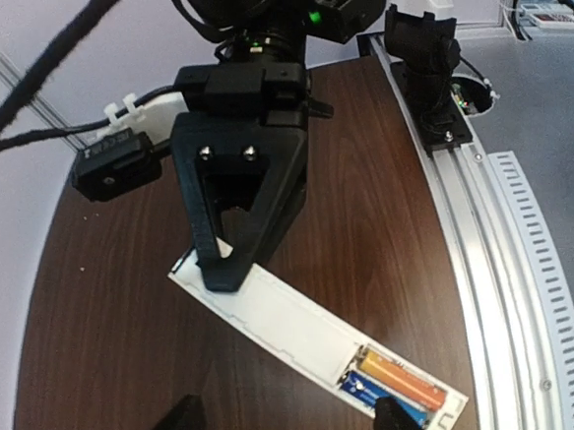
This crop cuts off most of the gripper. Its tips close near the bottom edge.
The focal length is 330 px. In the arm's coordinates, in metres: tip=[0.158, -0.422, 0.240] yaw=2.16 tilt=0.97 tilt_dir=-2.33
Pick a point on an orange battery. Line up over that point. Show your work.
Orange battery: at (378, 367)
Going straight down, the gripper lands at: (360, 409)
Offset right in the picture ≈ 0.026 m
Offset up in the picture ≈ 0.020 m
Picture right, in the arm's axes = (cos(yaw), sin(yaw)) = (cos(2.16), sin(2.16)) = (-0.556, 0.831)
Picture up, in the arm's axes = (-sin(yaw), cos(yaw)) = (-0.831, -0.556)
Move = offset right × picture right + offset up × picture up = 0.026 × (-0.556, 0.831) + 0.020 × (-0.831, -0.556) = (-0.031, 0.010) m
Goal = tip + move = (0.158, -0.422) + (-0.031, 0.010) = (0.127, -0.412) m
Length of the move = √((-0.031)² + 0.010²) = 0.033 m
Lined up before the move (within 0.02 m)? 0.033 ≥ 0.02, so no
